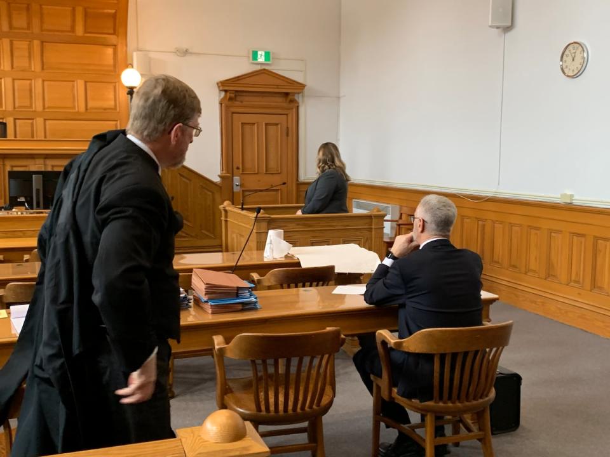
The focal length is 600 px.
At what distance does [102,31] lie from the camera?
368 inches

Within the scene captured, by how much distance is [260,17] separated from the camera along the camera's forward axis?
9820 millimetres

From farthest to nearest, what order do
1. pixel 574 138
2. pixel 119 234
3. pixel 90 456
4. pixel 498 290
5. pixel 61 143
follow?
pixel 61 143 → pixel 498 290 → pixel 574 138 → pixel 119 234 → pixel 90 456

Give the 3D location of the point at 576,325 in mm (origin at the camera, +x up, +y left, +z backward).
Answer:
(-854, -2395, -5293)

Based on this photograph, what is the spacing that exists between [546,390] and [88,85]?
8.03 metres

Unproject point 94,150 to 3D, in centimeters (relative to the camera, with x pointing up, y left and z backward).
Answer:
(23, 61, -175)

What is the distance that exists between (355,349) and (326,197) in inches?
63.6

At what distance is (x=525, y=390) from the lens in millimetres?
3885

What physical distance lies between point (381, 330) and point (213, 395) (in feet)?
4.98

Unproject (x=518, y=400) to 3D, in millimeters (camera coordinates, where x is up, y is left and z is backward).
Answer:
(-922, -1147, -3221)

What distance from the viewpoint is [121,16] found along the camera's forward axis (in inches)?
357

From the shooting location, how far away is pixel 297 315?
278 centimetres

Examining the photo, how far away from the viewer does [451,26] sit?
7.15 meters

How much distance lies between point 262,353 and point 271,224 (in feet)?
9.80

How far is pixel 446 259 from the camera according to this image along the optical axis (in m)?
2.64

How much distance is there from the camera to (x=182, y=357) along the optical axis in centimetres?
393

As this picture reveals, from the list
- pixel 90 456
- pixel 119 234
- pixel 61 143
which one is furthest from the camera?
pixel 61 143

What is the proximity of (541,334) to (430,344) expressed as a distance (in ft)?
10.2

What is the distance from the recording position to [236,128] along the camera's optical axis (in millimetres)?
9844

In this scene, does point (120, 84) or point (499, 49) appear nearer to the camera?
point (499, 49)

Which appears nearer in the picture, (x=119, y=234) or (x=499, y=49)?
(x=119, y=234)

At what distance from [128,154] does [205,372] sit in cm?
278

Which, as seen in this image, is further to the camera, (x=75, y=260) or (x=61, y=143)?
(x=61, y=143)
